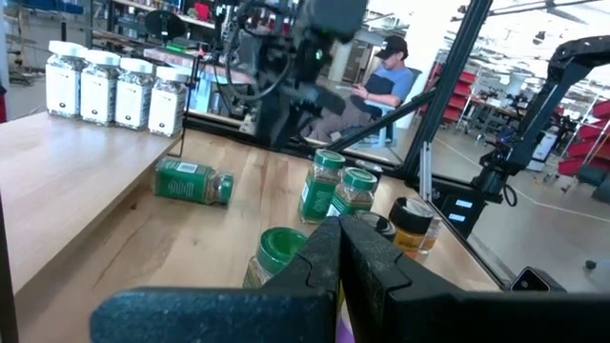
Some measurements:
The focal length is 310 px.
Work out how far the gripper fingertips are from the green jar at column 353, row 196.
Answer:
29.1 centimeters.
